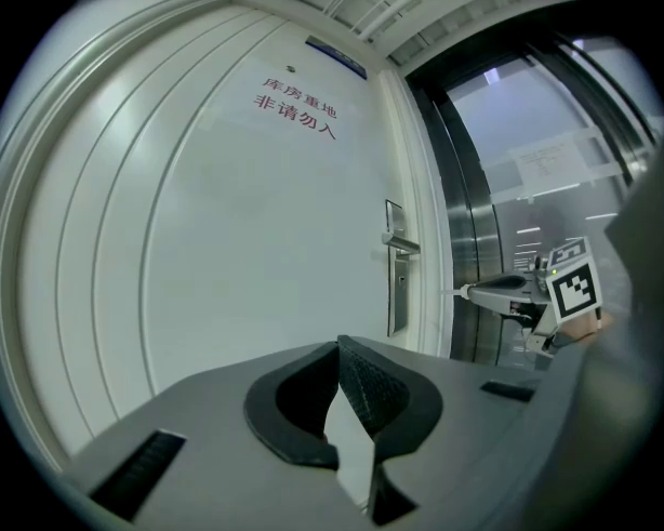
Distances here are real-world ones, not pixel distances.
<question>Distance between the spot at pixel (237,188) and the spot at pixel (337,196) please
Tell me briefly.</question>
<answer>Best guess: 18.0 cm.</answer>
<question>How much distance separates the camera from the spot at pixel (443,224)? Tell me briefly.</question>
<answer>Around 54.3 cm.</answer>
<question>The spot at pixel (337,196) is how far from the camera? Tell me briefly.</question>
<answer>About 30.2 cm.</answer>
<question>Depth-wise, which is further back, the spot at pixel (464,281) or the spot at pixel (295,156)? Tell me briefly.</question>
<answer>The spot at pixel (464,281), I'd say.</answer>
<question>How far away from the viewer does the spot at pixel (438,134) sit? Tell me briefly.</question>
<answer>About 63.2 cm from the camera.</answer>
